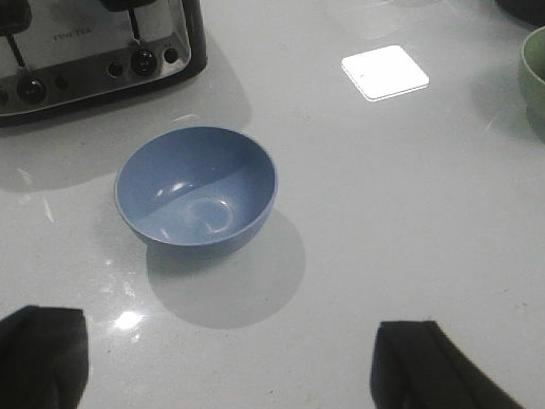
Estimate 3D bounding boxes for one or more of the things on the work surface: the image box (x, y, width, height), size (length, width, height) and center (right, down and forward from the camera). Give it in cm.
1. blue bowl: [115, 127, 162, 131], [13.3, 13.0, 5.8], [-6.1, -0.1, 44.2] cm

